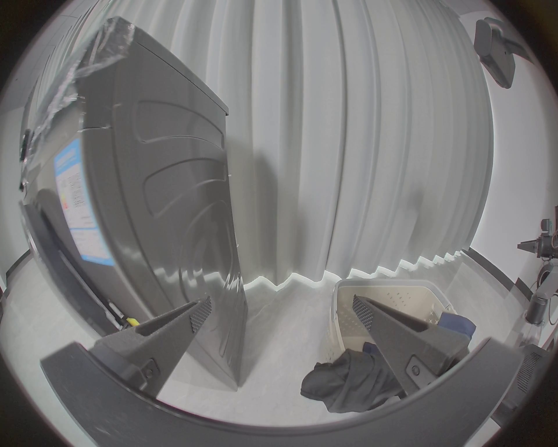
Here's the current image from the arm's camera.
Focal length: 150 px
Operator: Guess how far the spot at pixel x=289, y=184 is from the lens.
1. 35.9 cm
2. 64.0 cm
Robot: 2. 64.0 cm
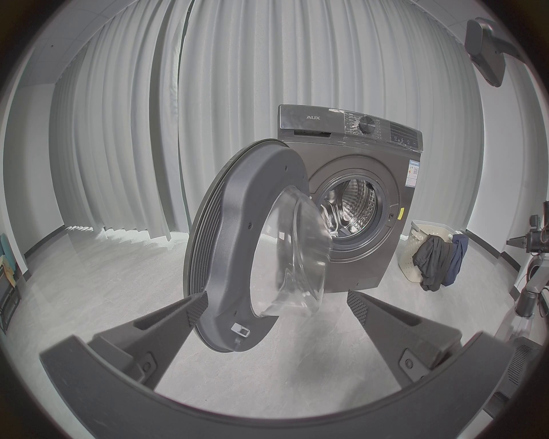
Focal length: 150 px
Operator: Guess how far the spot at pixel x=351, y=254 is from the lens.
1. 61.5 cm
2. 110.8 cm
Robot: 1. 61.5 cm
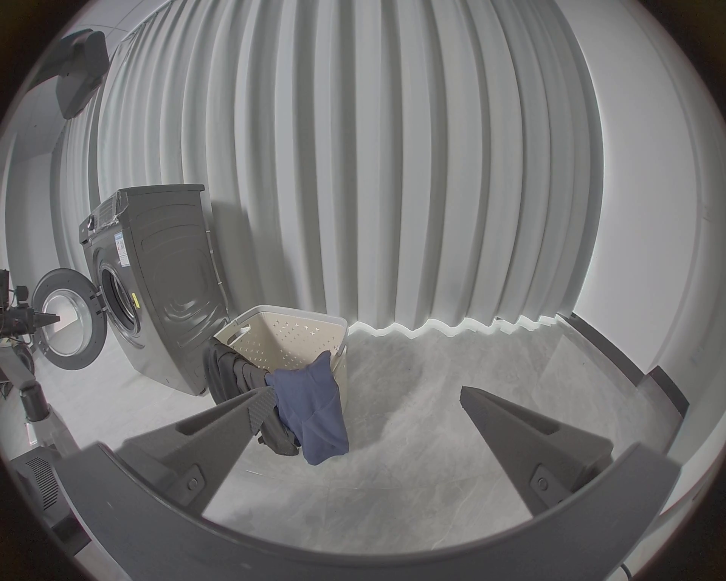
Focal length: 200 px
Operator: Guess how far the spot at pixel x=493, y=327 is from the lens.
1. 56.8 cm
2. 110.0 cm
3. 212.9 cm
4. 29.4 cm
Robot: 2. 110.0 cm
